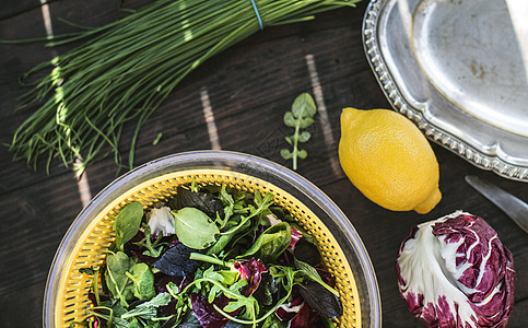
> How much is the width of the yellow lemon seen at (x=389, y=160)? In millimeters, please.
approximately 58 millimeters
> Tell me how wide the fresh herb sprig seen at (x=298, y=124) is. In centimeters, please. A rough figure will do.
approximately 2 centimeters
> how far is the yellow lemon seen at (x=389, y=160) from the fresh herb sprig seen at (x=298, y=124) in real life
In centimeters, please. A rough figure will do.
approximately 9 centimeters
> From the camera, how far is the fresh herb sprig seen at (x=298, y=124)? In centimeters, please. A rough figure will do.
approximately 48 centimeters
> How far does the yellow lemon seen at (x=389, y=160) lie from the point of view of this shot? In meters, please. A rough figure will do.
approximately 0.42 meters
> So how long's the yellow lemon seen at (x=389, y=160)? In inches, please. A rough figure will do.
approximately 4 inches
